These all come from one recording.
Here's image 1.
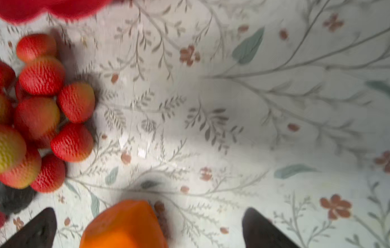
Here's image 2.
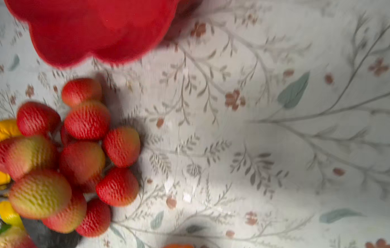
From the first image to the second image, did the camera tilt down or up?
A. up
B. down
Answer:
A
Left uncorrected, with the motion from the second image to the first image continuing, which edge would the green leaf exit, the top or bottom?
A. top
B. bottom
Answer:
A
